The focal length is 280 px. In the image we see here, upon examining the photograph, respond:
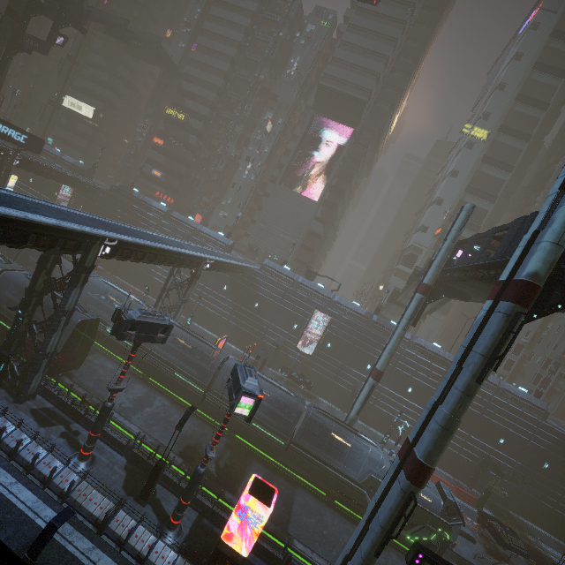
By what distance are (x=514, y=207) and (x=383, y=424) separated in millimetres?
63387

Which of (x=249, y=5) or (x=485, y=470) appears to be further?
(x=249, y=5)

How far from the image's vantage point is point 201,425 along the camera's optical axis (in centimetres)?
2508

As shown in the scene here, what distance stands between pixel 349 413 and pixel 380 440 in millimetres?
13170

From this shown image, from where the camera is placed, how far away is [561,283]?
40.3ft

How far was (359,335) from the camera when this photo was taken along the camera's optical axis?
39.8 metres

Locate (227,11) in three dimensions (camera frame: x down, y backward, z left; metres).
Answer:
(-52.22, -54.34, 10.61)

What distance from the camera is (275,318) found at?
42.1 m

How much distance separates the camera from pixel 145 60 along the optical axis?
57125 mm

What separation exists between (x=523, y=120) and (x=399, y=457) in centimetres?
6469

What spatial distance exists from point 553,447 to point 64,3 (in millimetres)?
83862

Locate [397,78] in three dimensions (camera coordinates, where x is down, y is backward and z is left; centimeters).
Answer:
(-3789, -5238, -2136)

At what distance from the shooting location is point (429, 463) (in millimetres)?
12414

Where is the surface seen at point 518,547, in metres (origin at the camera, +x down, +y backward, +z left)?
(23.80, -25.34, -21.19)

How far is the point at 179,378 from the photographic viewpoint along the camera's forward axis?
25.8 metres

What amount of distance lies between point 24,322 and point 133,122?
232ft

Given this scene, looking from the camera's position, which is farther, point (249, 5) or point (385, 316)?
point (249, 5)

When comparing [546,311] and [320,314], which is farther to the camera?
[320,314]

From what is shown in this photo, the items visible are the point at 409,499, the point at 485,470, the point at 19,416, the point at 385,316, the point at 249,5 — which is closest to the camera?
the point at 409,499

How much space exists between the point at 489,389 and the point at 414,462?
3243 centimetres

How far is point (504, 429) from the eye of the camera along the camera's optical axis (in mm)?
35906

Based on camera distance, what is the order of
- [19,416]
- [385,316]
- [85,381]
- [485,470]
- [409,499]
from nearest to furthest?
[409,499], [19,416], [85,381], [485,470], [385,316]

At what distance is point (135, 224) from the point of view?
154ft
